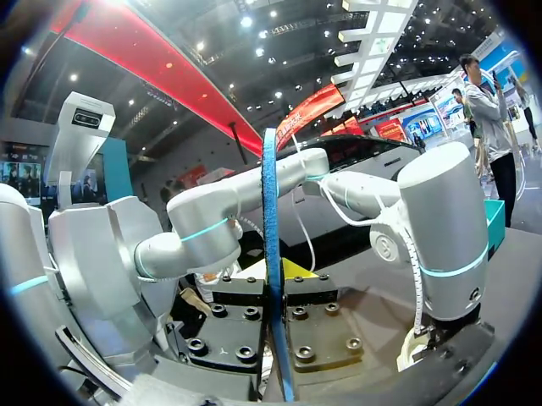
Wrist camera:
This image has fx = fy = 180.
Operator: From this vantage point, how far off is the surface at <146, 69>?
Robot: About 9.4 ft
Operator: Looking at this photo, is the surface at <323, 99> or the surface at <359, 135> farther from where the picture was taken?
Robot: The surface at <323, 99>
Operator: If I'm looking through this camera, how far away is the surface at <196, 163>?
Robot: About 20.8 ft
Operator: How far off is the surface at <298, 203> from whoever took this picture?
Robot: About 8.6 ft
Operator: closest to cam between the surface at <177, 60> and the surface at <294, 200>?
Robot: The surface at <294, 200>
